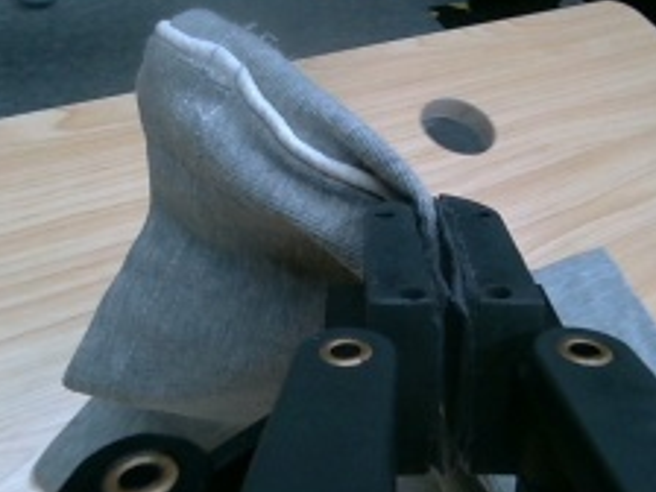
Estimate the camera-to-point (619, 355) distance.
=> Depth: 2.8 inches.
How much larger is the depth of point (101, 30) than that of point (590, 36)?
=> Something like 32.4 inches.
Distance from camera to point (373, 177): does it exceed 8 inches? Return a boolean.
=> false
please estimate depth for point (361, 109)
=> I'd estimate 15.1 inches.
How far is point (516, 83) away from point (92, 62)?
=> Just about 41.1 inches.
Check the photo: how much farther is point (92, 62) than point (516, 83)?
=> About 32.3 inches.
